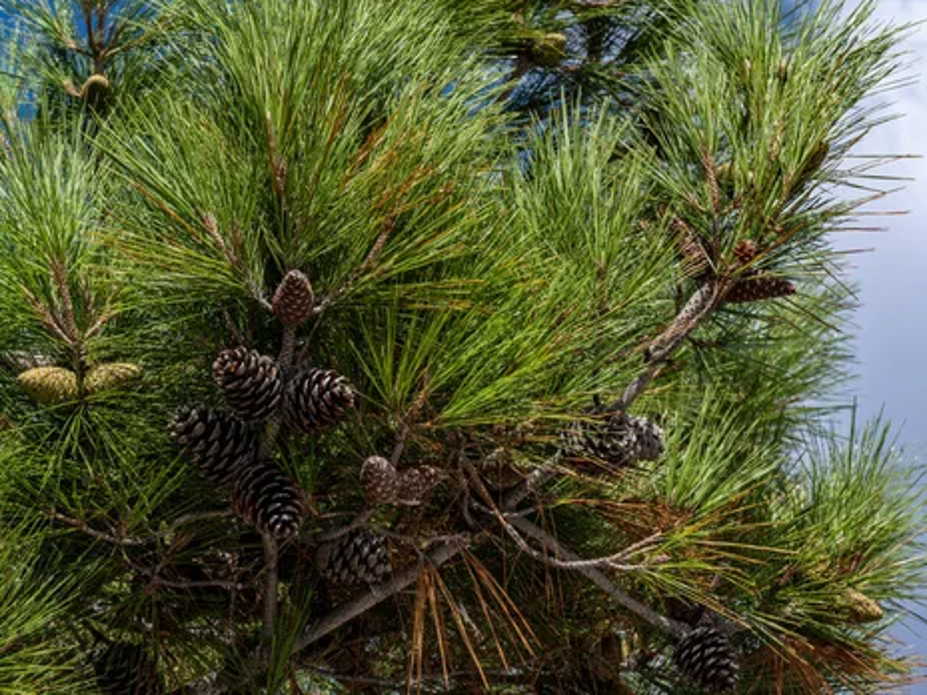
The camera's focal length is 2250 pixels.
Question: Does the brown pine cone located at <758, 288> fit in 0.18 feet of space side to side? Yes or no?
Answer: yes

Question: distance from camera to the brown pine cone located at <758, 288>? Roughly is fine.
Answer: roughly 7 feet

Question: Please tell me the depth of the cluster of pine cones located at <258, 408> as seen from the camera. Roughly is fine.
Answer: roughly 6 feet

